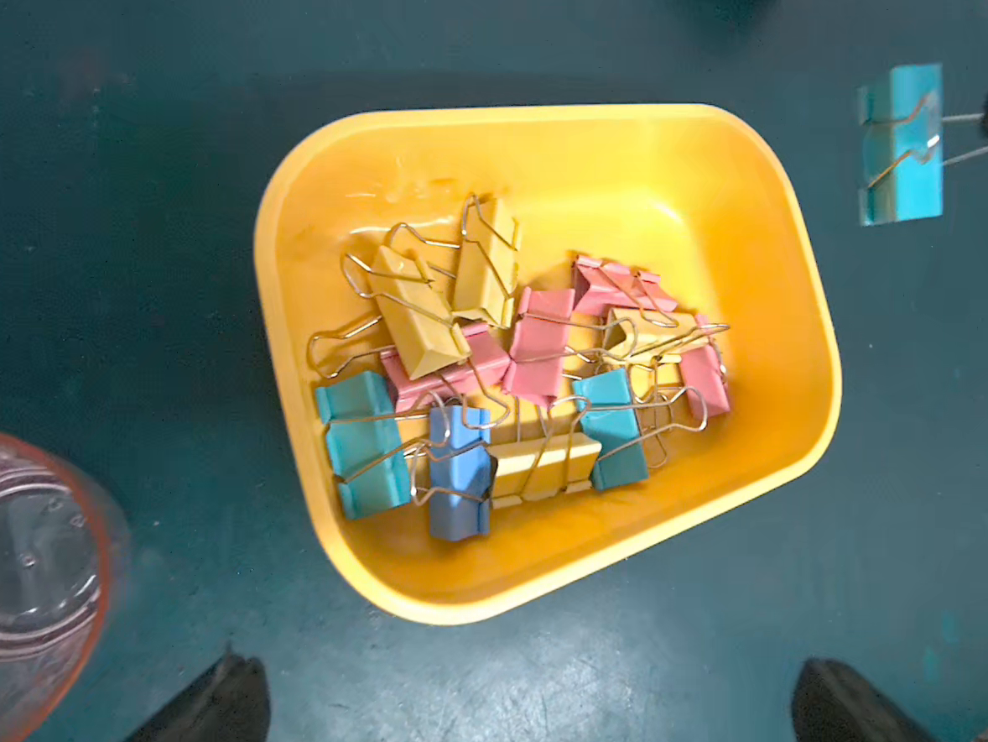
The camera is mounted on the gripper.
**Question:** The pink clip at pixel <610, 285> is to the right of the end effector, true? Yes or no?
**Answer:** Yes

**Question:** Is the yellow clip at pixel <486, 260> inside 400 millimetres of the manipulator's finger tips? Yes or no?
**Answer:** Yes

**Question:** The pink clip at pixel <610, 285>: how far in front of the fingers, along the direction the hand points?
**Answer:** 20.6 centimetres

